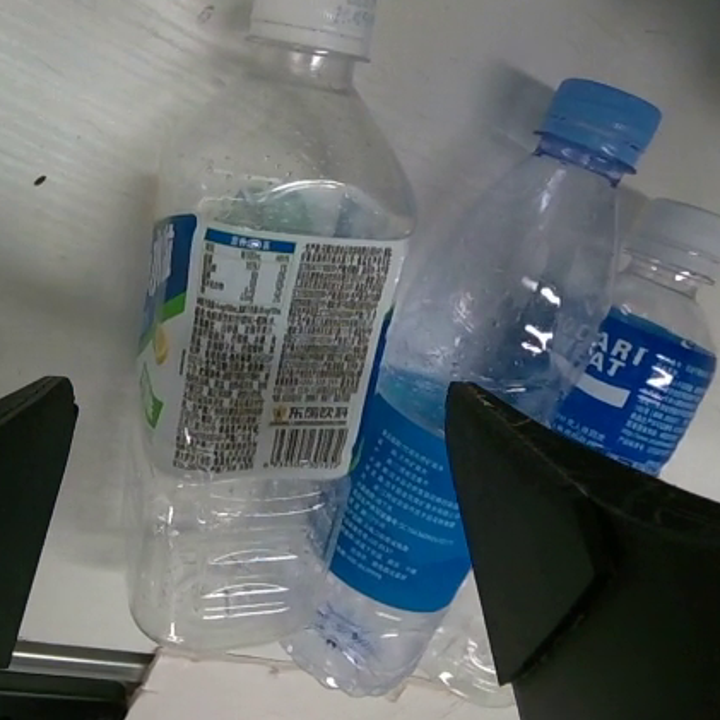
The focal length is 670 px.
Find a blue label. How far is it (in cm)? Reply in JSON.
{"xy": [401, 553], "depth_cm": 22.2}
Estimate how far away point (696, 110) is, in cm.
25.9
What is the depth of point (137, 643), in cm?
28.3
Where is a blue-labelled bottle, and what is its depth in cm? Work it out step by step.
Position in the image: (647, 377)
Endpoints: (610, 314), (716, 358)
Span in the image = √((716 - 610)² + (358 - 314)²) = 115 px
Actual span ≈ 4.2 cm
Depth = focal length × actual span / span in the image = 670 × 4.2 / 115 = 24.5 cm
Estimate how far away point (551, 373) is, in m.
0.221
